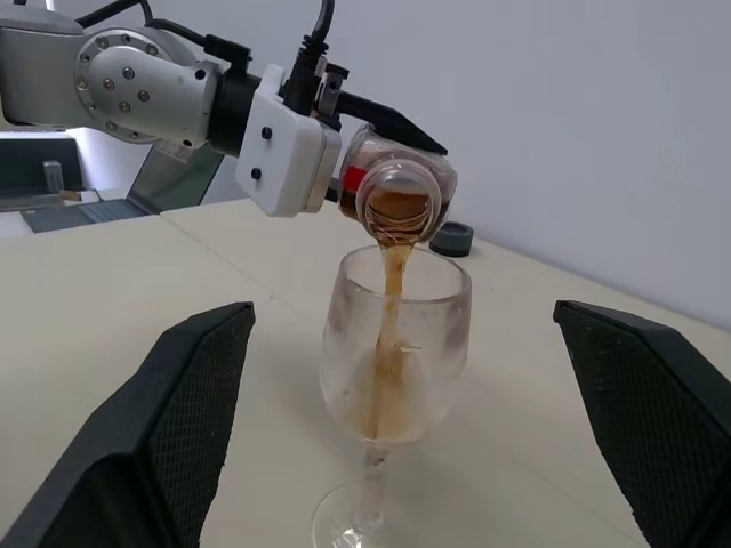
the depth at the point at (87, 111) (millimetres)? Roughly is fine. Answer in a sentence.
The photo places the point at (87, 111) at a depth of 229 millimeters.

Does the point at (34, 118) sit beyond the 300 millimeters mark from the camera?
no

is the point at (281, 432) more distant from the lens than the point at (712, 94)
no

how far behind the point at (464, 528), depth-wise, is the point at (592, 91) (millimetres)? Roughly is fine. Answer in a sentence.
Seen from the camera, the point at (592, 91) lies further off than the point at (464, 528) by about 295 millimeters.

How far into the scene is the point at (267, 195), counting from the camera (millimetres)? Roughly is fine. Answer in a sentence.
Measured from the camera, the point at (267, 195) is 206 millimeters away.

